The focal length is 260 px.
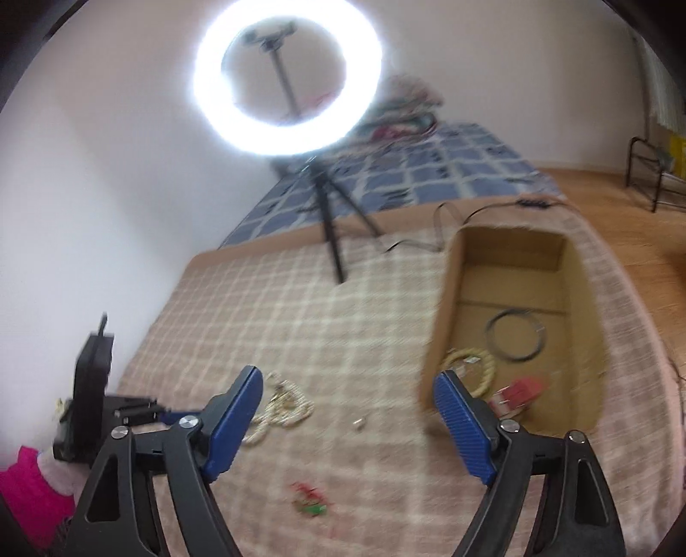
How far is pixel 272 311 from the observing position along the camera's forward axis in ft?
1.389

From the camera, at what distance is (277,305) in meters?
0.432

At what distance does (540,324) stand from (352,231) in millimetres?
387

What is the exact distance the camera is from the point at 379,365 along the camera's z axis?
11.59 inches

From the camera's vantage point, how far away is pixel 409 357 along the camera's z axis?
0.949ft

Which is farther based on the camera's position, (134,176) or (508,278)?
(134,176)

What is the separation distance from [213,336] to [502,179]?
75.8 centimetres

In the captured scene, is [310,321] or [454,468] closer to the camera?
[454,468]

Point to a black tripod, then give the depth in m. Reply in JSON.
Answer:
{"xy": [328, 232], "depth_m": 0.412}

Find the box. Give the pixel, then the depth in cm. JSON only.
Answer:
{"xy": [442, 326], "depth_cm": 25.6}

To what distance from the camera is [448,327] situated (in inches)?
11.09

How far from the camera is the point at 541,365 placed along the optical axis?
0.216 m

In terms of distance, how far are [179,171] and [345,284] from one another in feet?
2.135

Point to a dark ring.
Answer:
(515, 336)

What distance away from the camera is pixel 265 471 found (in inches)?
9.25

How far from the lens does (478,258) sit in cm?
34.4

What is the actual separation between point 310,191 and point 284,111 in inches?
31.06

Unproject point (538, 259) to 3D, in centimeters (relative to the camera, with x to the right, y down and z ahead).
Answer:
(27.0, -5.4, 29.5)

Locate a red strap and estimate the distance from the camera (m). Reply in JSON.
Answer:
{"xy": [519, 392], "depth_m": 0.160}

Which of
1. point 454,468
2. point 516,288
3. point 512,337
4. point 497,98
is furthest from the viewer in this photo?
point 497,98

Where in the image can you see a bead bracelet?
(472,369)

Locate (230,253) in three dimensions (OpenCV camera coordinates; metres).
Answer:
(-0.299, -0.116, 0.638)
